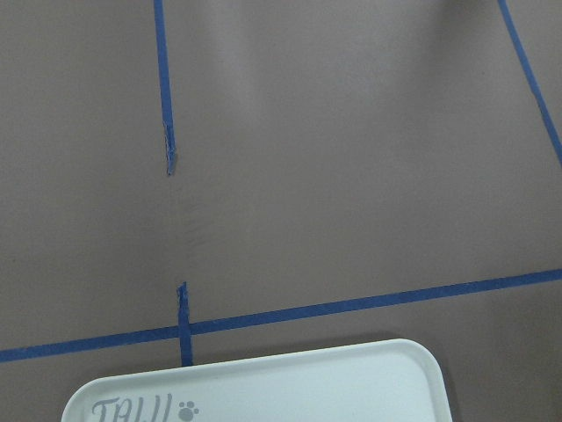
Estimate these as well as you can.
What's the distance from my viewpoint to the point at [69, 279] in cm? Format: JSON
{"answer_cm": 36.0}
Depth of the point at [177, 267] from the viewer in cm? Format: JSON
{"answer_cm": 36.8}
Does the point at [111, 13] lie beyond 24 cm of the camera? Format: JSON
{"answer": true}
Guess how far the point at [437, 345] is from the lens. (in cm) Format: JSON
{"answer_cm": 35.9}
